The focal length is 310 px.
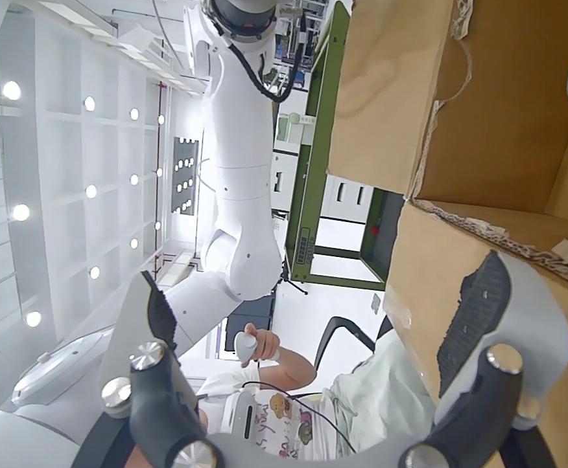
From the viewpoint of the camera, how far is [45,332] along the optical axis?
192.50 inches

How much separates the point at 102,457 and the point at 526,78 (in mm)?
375

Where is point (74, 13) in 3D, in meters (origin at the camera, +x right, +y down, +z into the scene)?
(-2.732, -2.861, 4.225)

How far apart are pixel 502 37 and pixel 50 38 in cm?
593.8

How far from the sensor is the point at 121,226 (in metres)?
6.229

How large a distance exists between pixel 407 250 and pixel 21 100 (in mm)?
5471

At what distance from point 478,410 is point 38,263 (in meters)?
5.829

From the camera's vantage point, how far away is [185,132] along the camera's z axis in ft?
22.814

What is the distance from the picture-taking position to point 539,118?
265 millimetres

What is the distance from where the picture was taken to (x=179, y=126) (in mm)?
6931

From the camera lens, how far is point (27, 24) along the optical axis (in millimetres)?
4024

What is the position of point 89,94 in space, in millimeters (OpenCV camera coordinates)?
(-3087, -2202, 5232)

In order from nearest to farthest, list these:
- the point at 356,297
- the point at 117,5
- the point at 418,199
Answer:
the point at 418,199 < the point at 356,297 < the point at 117,5

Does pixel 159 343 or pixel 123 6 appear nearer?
pixel 159 343

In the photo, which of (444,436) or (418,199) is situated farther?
(418,199)

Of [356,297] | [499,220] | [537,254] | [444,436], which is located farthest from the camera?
[356,297]

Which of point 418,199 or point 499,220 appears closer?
point 499,220

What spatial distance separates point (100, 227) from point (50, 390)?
6203mm

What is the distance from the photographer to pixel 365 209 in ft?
6.569

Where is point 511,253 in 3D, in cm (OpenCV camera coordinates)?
(12.6, 1.0, 15.7)

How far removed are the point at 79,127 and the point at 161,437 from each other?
6185 millimetres

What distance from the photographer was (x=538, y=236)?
6.88 inches

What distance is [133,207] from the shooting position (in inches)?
254.89
